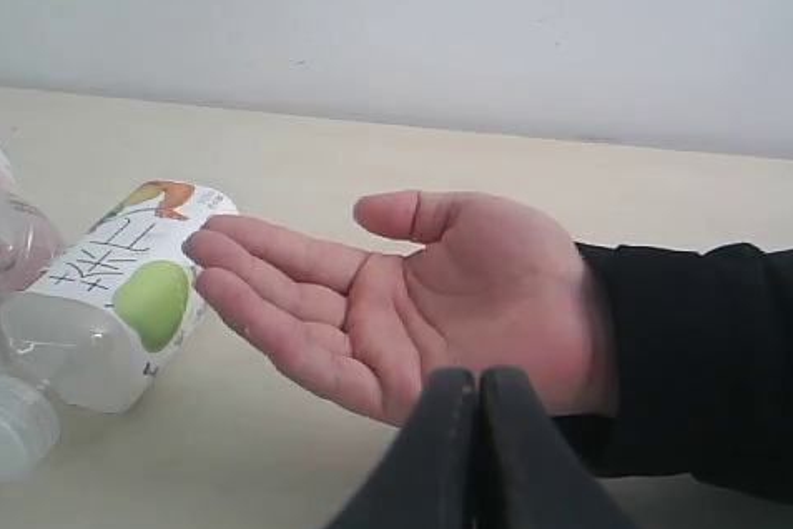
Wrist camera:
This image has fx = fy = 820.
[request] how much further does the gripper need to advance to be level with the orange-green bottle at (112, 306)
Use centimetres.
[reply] Roughly 21.2 centimetres.
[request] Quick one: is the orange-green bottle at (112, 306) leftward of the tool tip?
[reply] Yes.
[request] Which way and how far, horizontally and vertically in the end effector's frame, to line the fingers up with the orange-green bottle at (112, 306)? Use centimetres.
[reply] 15.1 centimetres to the left; 9.1 centimetres down.
